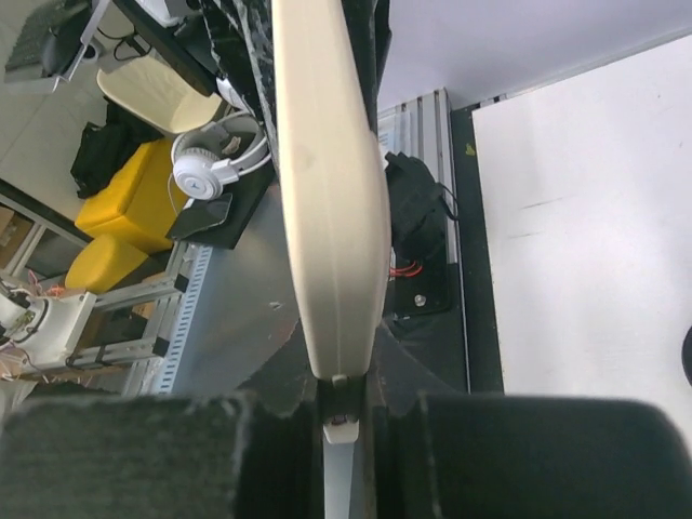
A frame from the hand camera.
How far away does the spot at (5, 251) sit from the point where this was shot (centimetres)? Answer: 217.9 centimetres, roughly.
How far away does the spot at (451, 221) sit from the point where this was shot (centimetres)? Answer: 55.6 centimetres, roughly.
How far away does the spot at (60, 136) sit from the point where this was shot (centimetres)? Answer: 228.9 centimetres, roughly.
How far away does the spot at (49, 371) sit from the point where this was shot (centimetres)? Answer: 83.9 centimetres, roughly.
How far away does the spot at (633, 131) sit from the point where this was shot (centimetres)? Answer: 50.1 centimetres, roughly.
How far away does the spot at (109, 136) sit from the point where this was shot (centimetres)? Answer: 225.5 centimetres, roughly.
